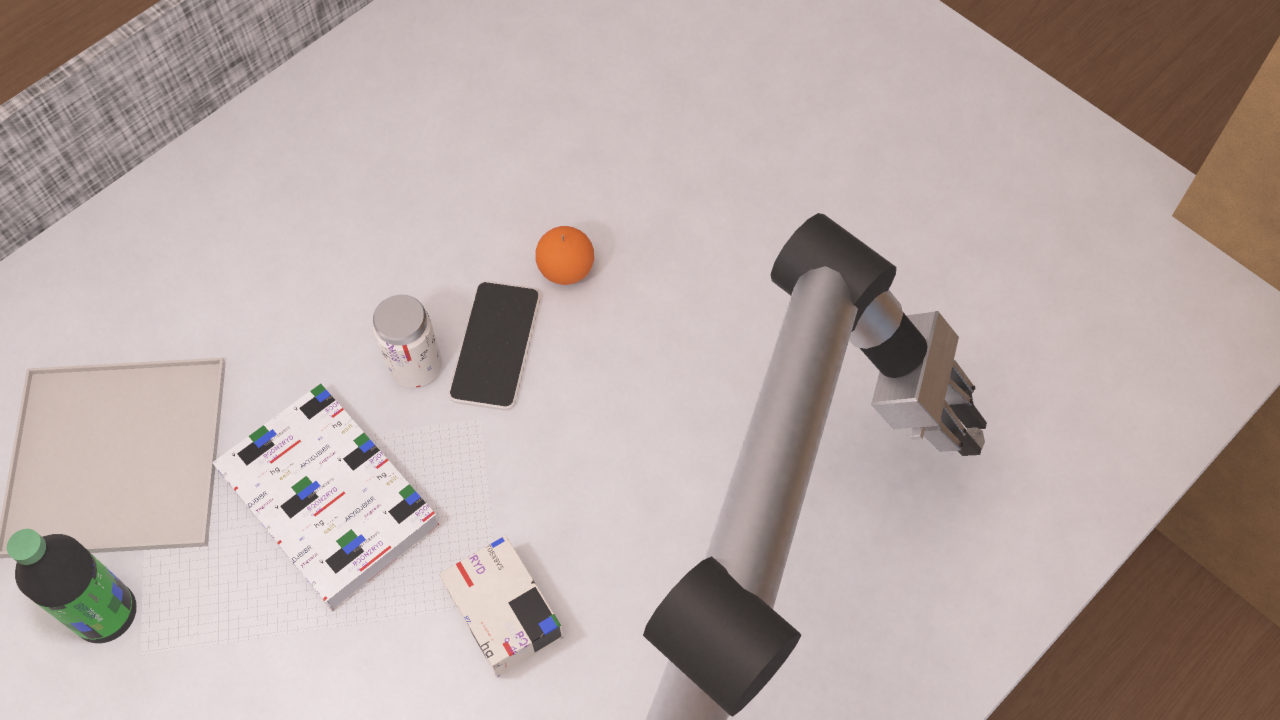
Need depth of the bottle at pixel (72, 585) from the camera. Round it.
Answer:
1.3 m
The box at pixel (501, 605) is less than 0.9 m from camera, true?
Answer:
no
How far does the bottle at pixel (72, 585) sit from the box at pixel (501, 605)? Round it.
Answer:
0.4 m
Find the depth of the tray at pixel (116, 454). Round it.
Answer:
1.5 m
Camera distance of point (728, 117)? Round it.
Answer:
1.7 m
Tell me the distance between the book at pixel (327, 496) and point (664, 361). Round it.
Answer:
0.4 m
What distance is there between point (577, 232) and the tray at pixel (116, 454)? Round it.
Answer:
0.6 m
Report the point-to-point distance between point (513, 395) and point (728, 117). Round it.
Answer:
0.5 m
